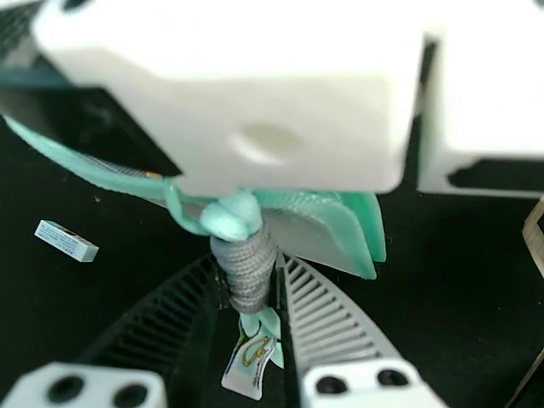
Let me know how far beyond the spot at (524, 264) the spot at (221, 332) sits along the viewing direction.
About 4.4 centimetres.

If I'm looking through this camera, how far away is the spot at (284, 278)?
Looks like 11.5 centimetres.

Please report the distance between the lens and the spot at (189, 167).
About 6.8 centimetres from the camera.

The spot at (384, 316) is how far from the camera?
Approximately 28.1 centimetres.

